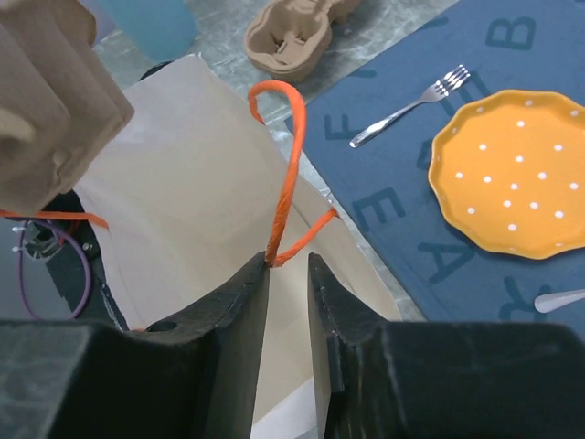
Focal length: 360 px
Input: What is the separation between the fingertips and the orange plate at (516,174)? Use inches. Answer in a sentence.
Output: Measured at the fingertips, my distance to the orange plate is 14.4 inches.
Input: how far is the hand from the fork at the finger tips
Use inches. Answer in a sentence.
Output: The Euclidean distance from the gripper fingertips to the fork is 15.5 inches.
